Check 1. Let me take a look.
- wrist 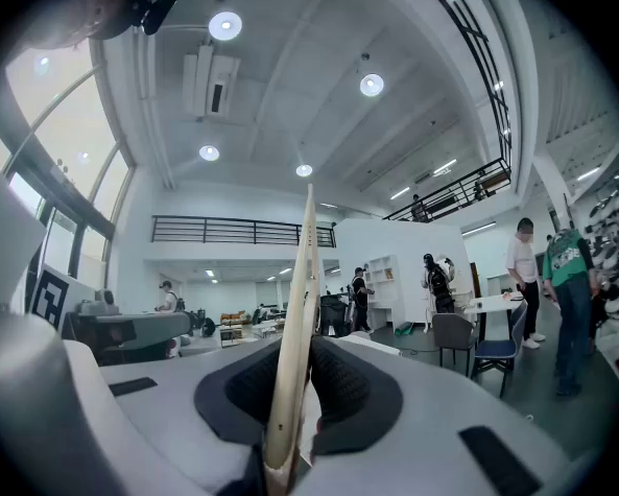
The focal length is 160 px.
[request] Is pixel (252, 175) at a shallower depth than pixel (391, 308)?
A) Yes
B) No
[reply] B
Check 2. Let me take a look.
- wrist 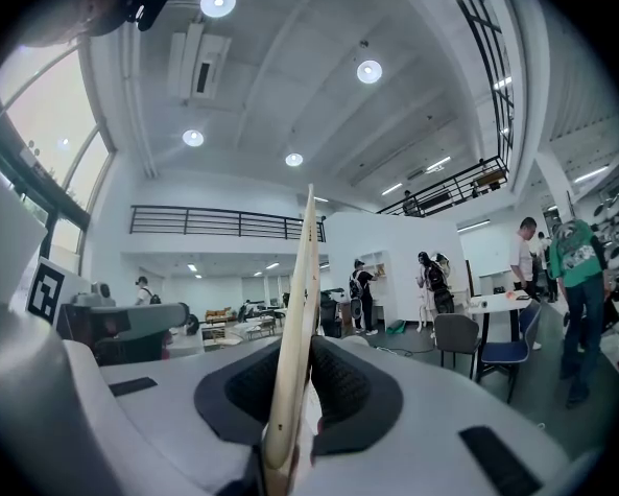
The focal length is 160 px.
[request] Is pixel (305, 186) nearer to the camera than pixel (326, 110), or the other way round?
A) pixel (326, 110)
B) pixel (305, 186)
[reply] A
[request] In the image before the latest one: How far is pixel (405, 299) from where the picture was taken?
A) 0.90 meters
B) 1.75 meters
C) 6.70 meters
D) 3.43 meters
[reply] D
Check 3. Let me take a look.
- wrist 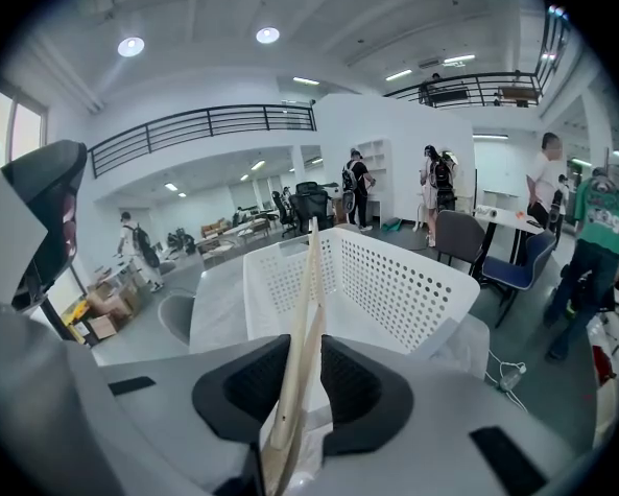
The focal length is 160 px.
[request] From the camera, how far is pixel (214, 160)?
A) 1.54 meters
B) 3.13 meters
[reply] B
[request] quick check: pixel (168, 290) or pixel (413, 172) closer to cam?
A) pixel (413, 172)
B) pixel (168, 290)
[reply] B
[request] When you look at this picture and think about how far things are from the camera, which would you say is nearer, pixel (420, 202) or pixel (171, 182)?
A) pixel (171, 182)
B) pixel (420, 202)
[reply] B
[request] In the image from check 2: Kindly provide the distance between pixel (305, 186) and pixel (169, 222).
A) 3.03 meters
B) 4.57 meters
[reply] B
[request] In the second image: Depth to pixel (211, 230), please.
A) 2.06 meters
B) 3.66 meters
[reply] B
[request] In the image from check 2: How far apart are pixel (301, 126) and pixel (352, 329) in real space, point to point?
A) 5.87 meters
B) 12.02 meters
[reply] A
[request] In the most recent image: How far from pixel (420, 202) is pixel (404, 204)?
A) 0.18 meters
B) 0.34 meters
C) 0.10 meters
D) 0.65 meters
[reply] B
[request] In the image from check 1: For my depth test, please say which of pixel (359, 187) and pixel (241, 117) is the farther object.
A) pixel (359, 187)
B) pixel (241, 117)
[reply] A
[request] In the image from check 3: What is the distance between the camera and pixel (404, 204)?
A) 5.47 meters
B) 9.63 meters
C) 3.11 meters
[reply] C
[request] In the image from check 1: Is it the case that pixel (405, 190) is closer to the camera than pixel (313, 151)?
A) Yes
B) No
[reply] B
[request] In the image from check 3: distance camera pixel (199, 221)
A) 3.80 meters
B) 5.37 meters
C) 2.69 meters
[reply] B
